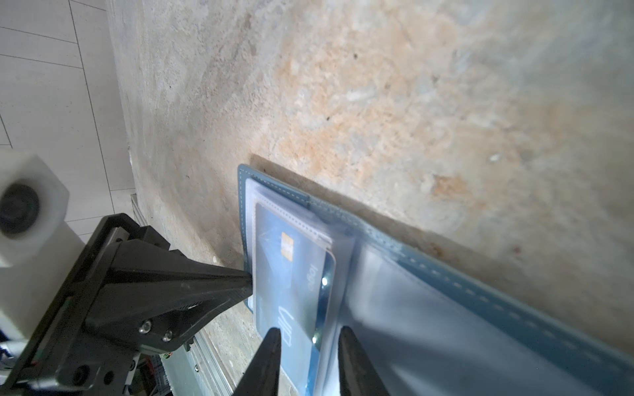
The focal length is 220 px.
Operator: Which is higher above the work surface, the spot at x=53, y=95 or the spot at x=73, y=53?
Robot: the spot at x=53, y=95
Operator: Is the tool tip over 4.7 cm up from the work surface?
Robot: no
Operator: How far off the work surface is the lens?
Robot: 7.4 cm
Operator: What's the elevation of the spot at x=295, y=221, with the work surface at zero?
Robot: 1.6 cm
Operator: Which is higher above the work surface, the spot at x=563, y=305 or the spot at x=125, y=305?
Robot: the spot at x=125, y=305
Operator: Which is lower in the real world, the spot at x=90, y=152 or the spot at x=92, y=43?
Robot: the spot at x=92, y=43
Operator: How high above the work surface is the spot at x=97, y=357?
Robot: 8.6 cm
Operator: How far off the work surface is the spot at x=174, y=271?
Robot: 4.7 cm
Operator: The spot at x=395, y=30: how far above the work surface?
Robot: 0.0 cm
